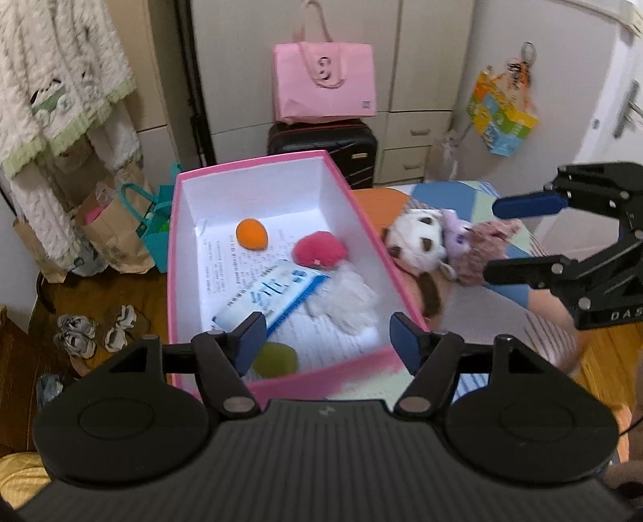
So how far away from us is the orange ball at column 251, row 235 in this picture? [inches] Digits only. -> 16
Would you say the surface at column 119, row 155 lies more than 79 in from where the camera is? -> No
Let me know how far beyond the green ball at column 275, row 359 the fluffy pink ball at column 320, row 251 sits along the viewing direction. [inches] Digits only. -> 3
